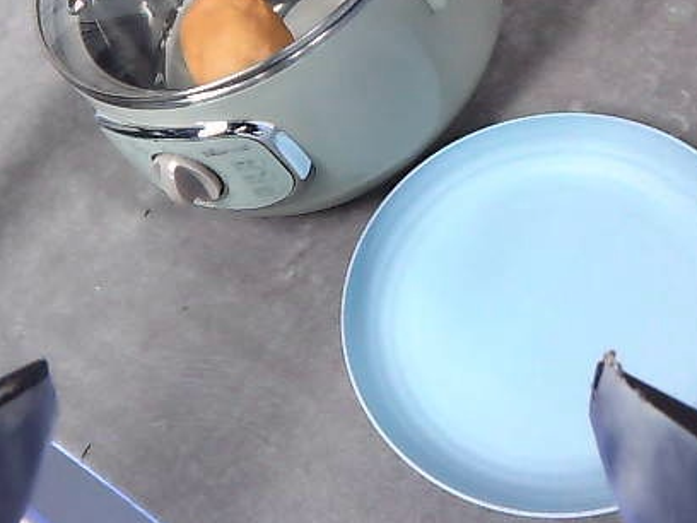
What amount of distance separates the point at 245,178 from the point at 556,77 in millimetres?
191

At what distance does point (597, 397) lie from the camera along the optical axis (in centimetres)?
13.4

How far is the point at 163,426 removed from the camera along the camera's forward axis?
453 mm

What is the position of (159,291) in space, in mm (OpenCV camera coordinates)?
(-122, 19, 495)

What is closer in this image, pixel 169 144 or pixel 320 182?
pixel 169 144

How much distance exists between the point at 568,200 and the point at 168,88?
0.26 m

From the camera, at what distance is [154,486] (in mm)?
439

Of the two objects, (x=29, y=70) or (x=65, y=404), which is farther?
(x=29, y=70)

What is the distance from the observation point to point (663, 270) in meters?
0.37

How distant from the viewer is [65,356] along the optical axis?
504mm

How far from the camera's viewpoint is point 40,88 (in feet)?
2.08

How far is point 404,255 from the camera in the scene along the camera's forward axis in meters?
0.43

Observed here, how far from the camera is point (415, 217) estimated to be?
43.1cm

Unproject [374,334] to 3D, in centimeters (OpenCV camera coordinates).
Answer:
(1.4, 3.9, 41.3)

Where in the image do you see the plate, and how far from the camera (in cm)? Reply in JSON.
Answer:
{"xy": [562, 303], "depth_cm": 38.7}

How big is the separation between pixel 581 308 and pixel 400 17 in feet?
0.55

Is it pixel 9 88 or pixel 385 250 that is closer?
pixel 385 250

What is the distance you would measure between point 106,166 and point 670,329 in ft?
1.30
